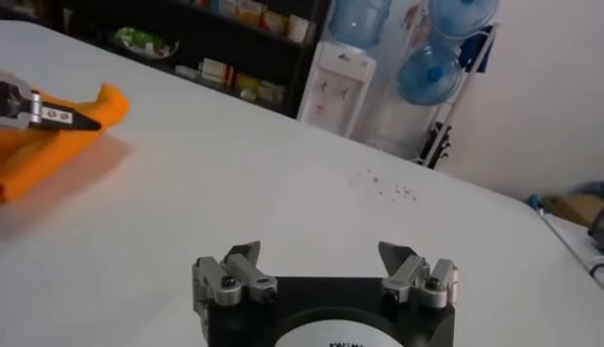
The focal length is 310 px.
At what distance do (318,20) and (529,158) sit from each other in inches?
58.63

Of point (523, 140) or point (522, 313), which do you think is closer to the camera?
point (522, 313)

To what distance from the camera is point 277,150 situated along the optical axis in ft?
1.703

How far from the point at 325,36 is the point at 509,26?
0.955m

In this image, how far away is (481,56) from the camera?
1.359 metres

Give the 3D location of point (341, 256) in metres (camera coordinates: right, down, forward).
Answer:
(0.039, 0.089, 0.336)

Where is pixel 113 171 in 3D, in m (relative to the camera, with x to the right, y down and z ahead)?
(-0.218, -0.004, 0.349)

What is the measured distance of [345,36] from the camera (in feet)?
4.950

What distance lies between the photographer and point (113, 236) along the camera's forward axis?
0.893 feet

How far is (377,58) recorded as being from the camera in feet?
5.307

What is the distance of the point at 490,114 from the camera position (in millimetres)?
1785

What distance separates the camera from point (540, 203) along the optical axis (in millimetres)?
1769

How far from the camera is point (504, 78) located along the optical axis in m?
1.693

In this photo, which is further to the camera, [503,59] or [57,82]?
[503,59]

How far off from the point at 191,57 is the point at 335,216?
1.913m

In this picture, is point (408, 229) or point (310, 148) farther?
point (310, 148)

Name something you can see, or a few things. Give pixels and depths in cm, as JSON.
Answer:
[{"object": "T-shirt", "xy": [57, 151], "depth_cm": 28.1}]

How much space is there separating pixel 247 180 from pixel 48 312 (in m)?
0.243
